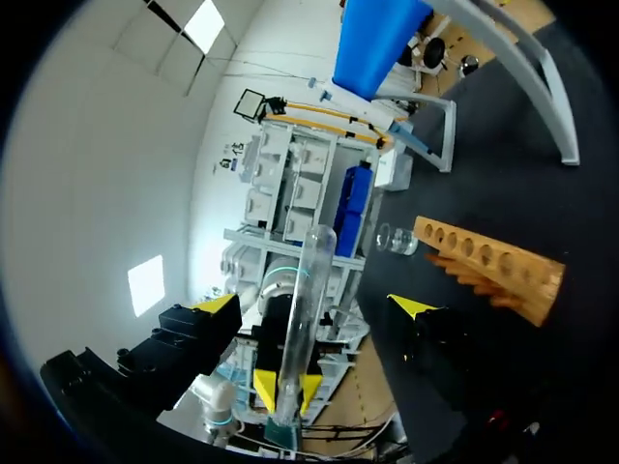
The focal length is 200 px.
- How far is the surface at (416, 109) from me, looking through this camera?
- 1.945m or so.
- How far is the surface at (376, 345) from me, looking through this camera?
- 0.473m or so.
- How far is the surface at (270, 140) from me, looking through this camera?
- 1.766m or so.
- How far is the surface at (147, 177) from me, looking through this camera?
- 1.489m or so.
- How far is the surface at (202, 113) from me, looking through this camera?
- 2.058m or so.
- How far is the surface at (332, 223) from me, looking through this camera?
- 2.450m or so.
